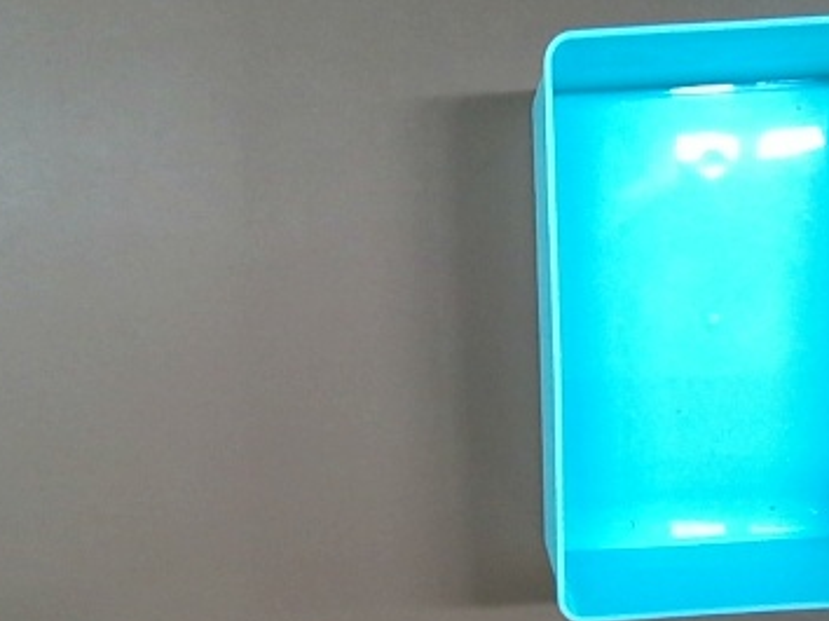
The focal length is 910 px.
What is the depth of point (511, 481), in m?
0.609
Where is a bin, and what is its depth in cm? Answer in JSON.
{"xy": [769, 312], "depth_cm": 59.0}
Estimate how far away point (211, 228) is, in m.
0.581
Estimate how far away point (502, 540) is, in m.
0.616
